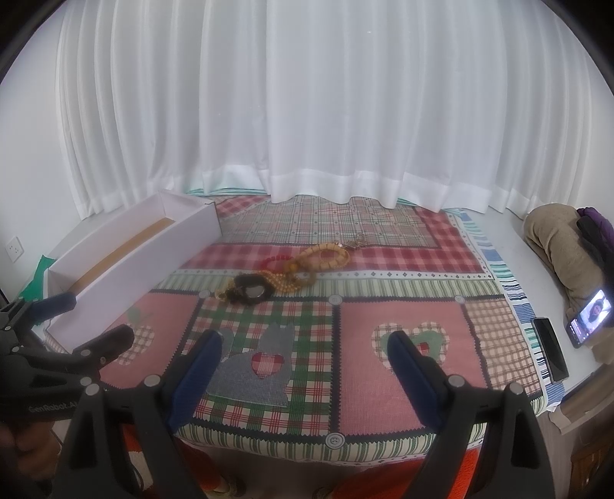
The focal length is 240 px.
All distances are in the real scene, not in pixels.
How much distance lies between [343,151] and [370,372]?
55.3 centimetres

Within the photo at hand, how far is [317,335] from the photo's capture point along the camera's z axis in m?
0.346

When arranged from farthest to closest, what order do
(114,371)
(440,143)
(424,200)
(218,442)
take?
(424,200), (440,143), (114,371), (218,442)

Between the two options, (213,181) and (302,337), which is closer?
(302,337)

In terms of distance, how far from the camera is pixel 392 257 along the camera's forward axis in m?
0.482

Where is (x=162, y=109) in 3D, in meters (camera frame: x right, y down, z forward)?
(-0.504, -0.558, 0.595)

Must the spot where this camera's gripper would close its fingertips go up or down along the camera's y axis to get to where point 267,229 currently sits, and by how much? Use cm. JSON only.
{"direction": "up", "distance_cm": 12.6}

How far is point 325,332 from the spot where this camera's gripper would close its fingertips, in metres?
0.232

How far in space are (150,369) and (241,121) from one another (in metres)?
0.730

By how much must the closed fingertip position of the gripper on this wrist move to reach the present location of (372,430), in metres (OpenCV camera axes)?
(0.084, 0.166, 0.098)

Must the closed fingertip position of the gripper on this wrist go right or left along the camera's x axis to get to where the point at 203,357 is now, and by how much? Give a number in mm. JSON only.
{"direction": "left", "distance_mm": 45}

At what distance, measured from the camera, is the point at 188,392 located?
7.4 cm

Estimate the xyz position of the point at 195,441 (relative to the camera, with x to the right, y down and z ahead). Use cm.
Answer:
(-14.5, 24.0, 22.8)

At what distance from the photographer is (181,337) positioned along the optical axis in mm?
345

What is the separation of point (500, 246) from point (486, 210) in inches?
8.95

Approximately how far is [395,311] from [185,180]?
828mm

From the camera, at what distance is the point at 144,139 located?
673 mm

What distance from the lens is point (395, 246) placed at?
513mm

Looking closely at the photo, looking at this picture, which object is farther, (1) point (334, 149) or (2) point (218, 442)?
(1) point (334, 149)

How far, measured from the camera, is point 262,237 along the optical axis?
0.559 m

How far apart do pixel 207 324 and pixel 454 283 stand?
48.0 cm

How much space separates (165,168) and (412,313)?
3.047 ft

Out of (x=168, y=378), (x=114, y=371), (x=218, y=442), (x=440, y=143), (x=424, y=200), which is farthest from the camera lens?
(x=424, y=200)

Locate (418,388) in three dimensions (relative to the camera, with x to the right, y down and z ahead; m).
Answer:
(0.046, 0.049, 0.076)

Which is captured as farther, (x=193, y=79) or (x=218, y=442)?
(x=193, y=79)

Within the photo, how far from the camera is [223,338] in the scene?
0.347m

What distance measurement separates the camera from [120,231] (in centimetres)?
55.9
